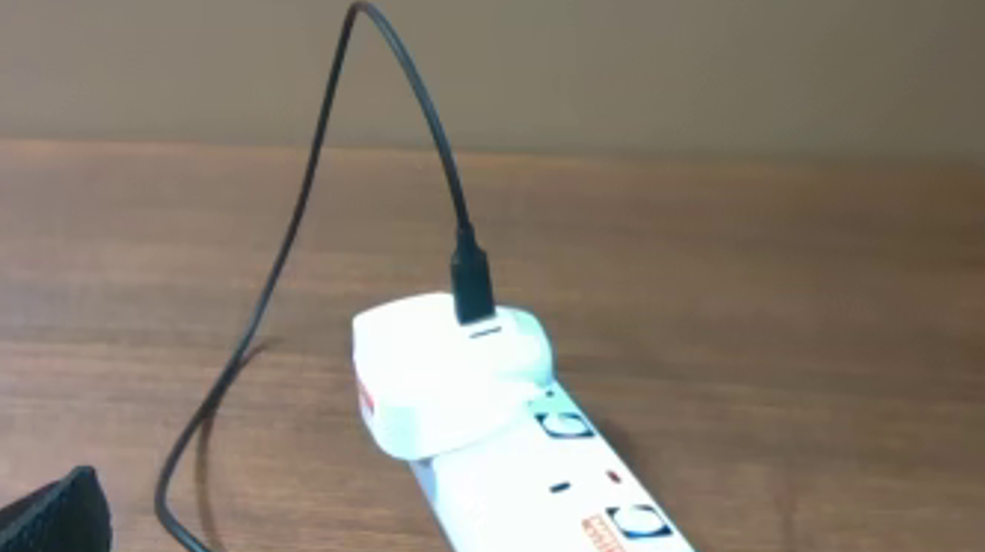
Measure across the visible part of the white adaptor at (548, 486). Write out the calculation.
Real size ≈ 6.5 cm
Opposite edges: (452, 545), (612, 448)
Size in the image = sqrt((612 - 452)^2 + (545 - 448)^2) = 187 px
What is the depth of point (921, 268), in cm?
50.8
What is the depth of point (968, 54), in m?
0.600
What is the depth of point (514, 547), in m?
0.303
